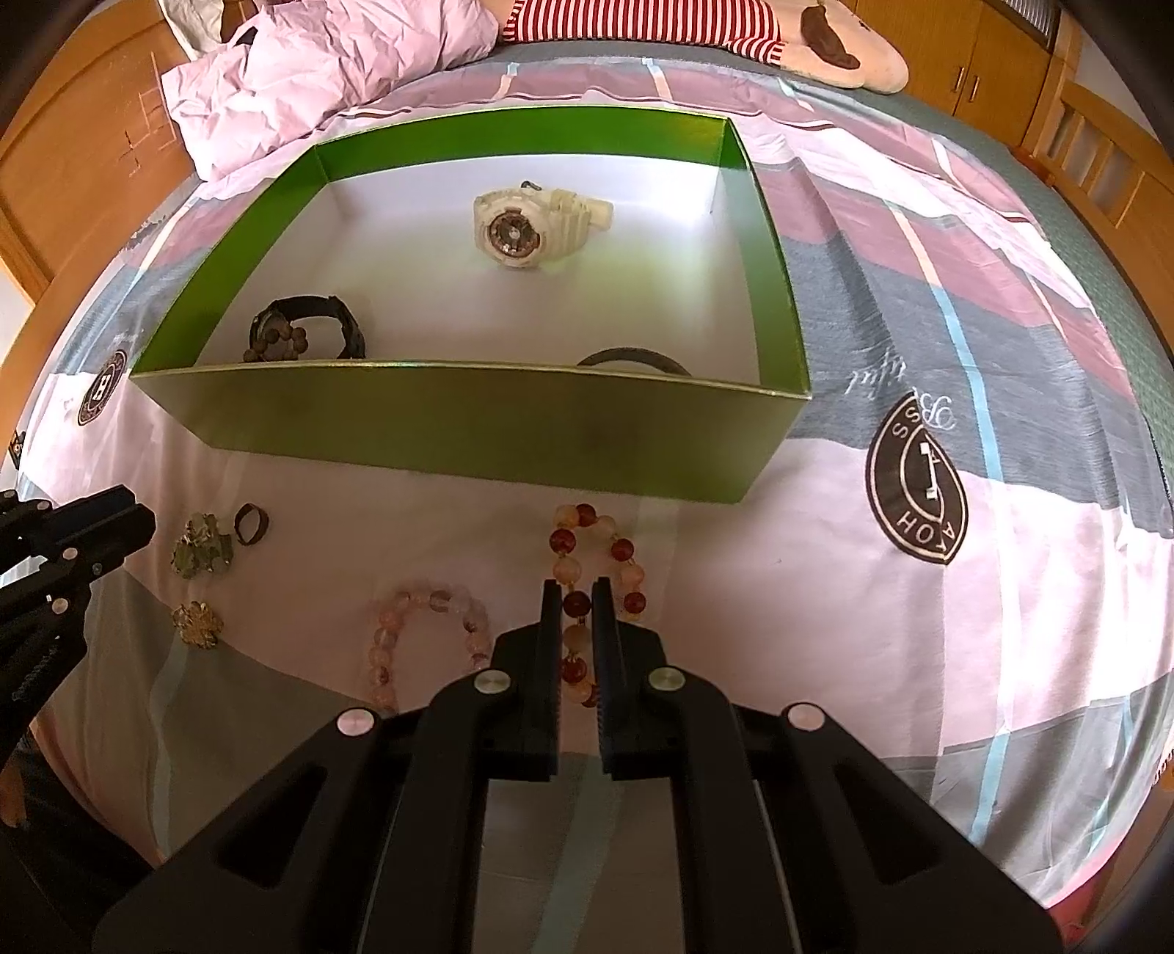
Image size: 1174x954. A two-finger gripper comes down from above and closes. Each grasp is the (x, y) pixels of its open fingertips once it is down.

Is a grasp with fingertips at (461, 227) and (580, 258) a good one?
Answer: Yes

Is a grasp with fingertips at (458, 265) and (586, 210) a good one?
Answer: No

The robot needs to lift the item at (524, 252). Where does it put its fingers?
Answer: [[463, 228], [608, 231]]

